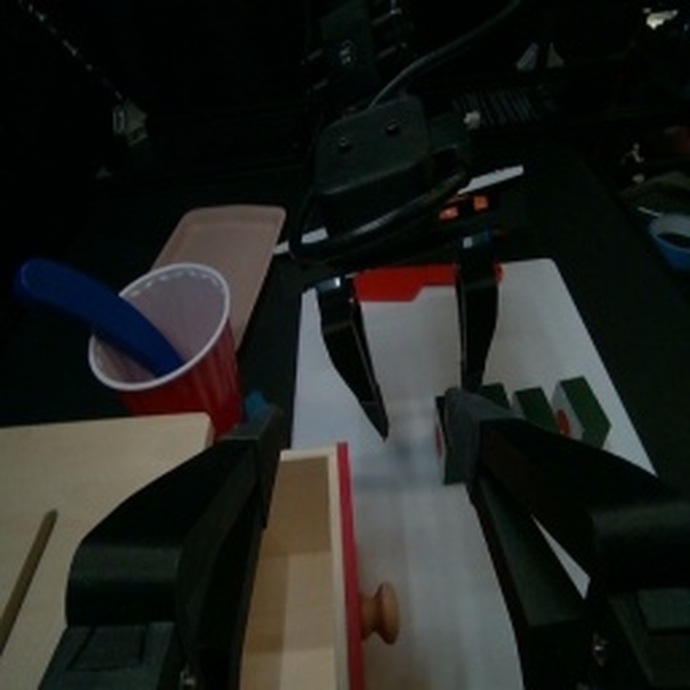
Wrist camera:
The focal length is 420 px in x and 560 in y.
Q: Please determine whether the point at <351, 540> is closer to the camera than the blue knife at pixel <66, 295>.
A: yes
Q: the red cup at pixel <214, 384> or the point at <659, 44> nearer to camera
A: the red cup at pixel <214, 384>
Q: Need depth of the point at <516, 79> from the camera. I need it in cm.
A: 66.2 cm
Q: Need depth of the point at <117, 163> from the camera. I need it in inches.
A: 25.9 in
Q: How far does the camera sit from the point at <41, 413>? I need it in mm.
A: 382 mm
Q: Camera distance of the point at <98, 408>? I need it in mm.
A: 379 mm
